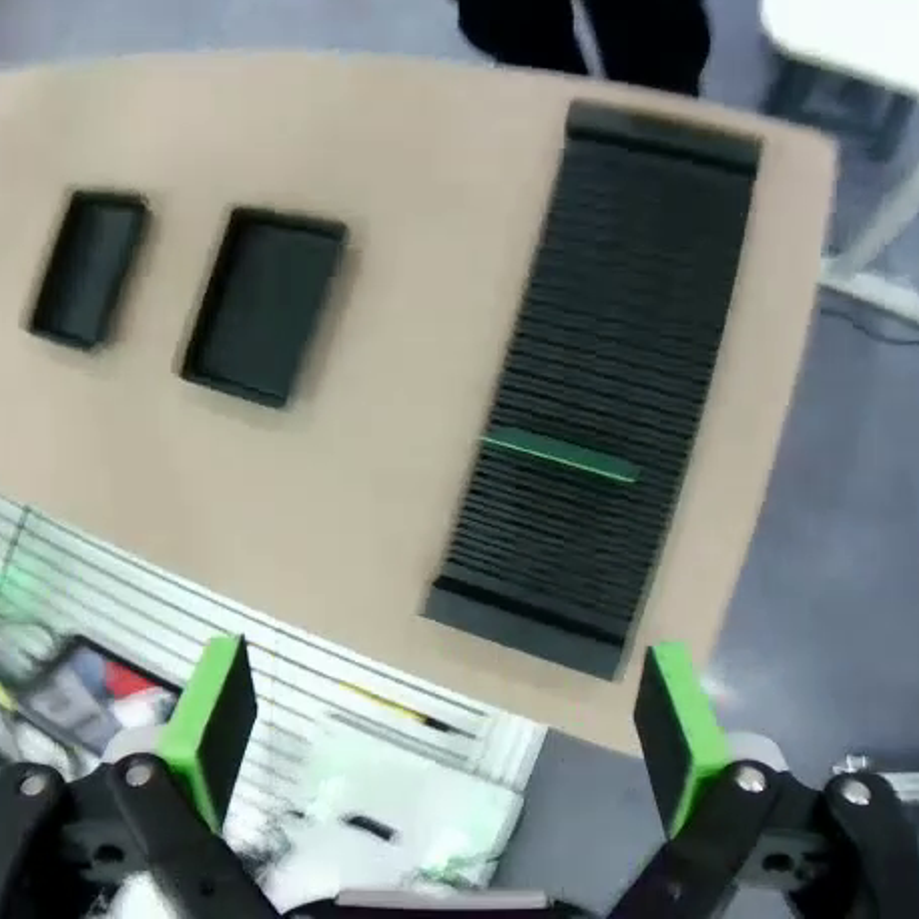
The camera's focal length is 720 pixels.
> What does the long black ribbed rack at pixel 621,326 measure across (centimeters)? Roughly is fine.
That'd be about 17 cm.
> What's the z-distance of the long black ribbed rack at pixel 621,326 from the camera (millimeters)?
It's roughly 592 mm from the lens.
